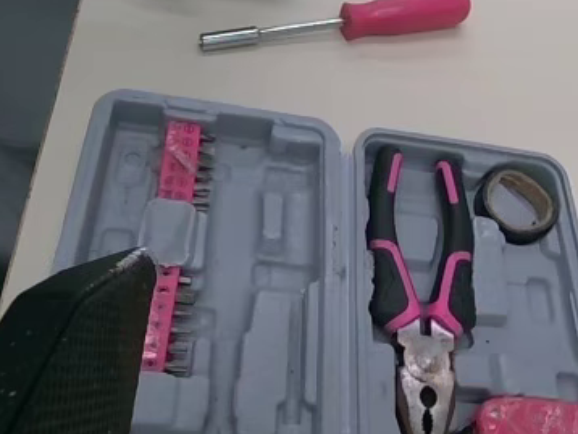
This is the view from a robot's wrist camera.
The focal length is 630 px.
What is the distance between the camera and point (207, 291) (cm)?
Approximately 28.0 centimeters.
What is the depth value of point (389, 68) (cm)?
The depth is 38.3 centimeters.
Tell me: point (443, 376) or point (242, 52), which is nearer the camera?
Point (443, 376), I think.
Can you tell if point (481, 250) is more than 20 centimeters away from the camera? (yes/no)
yes
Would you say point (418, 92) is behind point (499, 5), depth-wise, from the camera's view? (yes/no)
no
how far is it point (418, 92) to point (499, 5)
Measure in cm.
The distance is about 11.6 centimeters.
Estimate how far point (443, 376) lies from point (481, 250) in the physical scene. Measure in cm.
About 7.1 centimeters.
